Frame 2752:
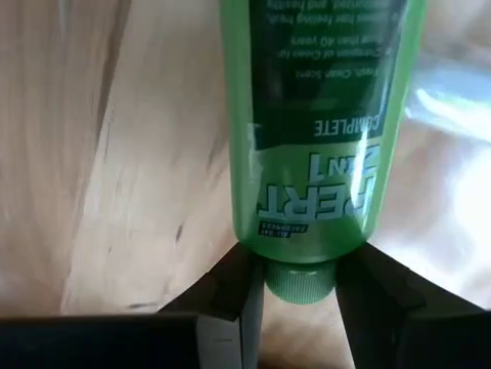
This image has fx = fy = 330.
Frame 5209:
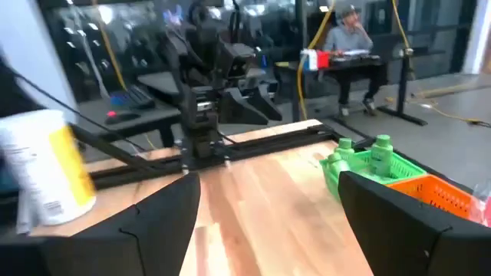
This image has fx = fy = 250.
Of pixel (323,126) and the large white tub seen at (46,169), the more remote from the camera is pixel (323,126).
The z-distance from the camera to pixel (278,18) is 341.0cm.
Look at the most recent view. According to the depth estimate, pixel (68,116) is 55.0cm from the camera.
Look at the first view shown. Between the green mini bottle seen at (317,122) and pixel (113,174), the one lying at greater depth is pixel (113,174).
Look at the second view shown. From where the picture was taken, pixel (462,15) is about 388.7cm away.
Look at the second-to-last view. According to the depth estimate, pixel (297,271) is 8.4cm from the camera.
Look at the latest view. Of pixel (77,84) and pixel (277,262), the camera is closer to pixel (277,262).
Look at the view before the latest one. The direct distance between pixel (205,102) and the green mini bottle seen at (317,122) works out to 5.3cm.
